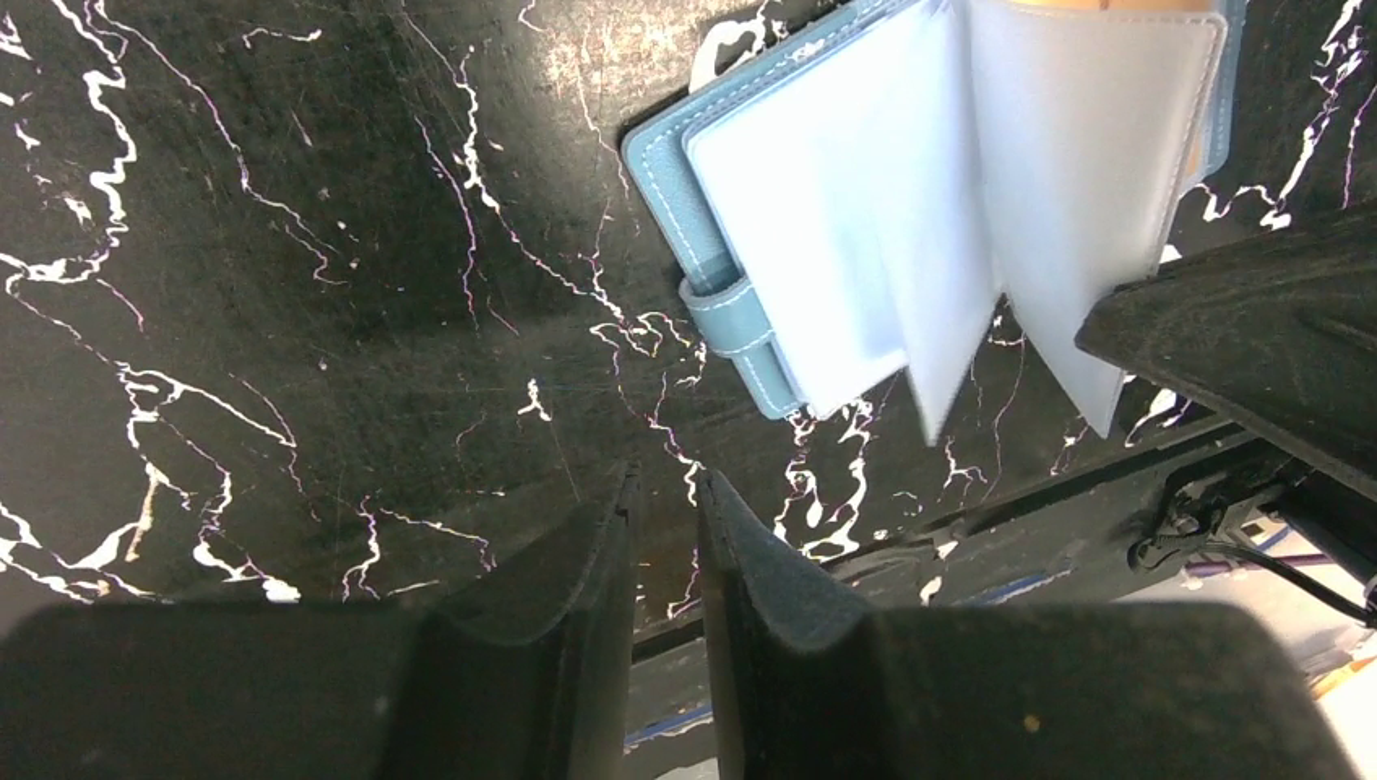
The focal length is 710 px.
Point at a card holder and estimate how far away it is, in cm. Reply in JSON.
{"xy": [924, 106], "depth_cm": 16.5}
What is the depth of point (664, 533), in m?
0.25
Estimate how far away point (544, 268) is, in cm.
17.1
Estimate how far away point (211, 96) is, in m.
0.13
